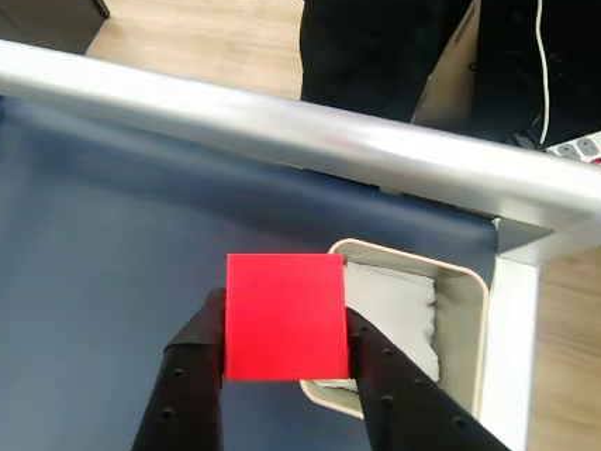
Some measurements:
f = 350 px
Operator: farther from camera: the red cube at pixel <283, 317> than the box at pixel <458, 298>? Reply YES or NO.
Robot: NO
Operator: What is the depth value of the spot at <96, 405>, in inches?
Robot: 8.8 in
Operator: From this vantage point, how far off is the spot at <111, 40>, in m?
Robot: 1.275 m
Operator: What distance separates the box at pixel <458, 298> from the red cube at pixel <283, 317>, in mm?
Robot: 117 mm
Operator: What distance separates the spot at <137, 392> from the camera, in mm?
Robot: 227 mm
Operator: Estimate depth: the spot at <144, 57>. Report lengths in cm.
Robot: 125.2 cm
